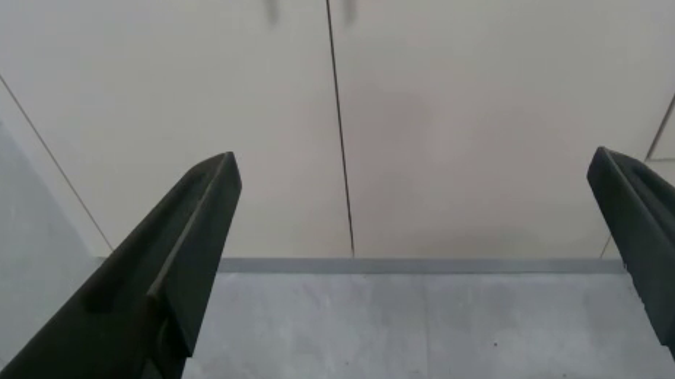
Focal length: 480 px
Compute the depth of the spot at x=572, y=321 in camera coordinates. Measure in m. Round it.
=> It's 0.76 metres away.
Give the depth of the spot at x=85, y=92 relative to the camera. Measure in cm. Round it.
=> Its depth is about 58 centimetres.
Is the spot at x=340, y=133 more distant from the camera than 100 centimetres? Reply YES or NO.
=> NO
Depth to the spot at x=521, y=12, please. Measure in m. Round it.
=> I'd estimate 0.47 metres.
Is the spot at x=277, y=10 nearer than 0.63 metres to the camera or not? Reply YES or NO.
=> YES
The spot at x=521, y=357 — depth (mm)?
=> I'd estimate 725 millimetres.
